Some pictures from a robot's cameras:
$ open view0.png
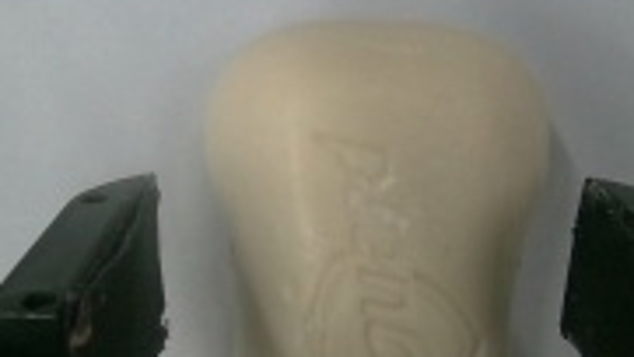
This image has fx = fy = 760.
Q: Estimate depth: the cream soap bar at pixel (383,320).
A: 0.101m.
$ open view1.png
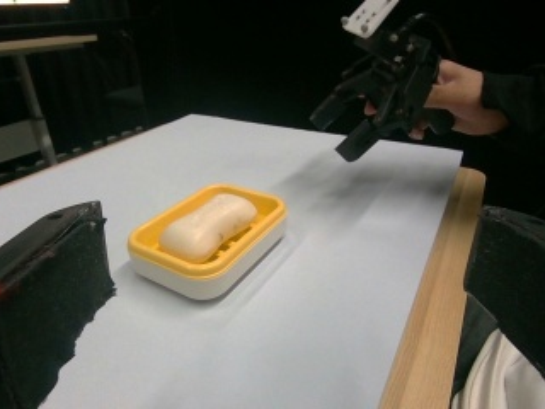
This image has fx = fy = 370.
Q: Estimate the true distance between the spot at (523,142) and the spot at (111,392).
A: 0.444m.
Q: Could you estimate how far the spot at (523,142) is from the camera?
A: 0.402m.
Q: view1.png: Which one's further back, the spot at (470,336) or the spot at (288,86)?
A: The spot at (288,86).
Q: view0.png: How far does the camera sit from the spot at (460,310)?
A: 0.103m.
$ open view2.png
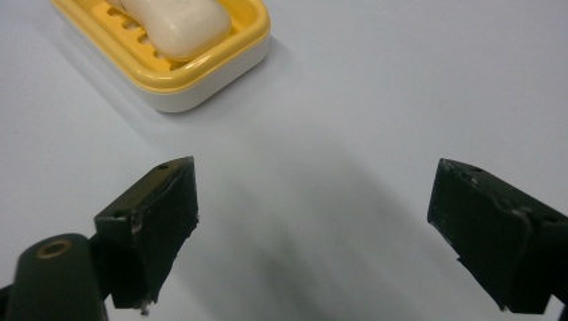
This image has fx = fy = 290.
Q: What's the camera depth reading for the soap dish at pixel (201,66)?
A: 0.158m.
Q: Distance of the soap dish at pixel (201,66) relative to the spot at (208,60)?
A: 0.005m.
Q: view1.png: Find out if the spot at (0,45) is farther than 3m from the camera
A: Nope.
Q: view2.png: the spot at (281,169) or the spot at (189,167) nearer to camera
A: The spot at (189,167).
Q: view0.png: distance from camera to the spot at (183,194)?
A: 0.133m.
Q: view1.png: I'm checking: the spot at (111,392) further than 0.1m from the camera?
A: Yep.
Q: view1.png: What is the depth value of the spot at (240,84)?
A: 1.038m.
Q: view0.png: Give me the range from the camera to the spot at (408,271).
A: 0.102m.
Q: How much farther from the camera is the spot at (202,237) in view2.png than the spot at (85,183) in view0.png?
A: 0.022m.
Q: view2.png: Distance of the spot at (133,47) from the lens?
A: 0.186m.
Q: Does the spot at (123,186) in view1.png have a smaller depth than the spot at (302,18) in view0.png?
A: Nope.
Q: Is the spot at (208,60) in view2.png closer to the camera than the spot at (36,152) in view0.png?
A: Nope.
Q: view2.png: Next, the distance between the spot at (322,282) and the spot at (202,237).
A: 0.067m.
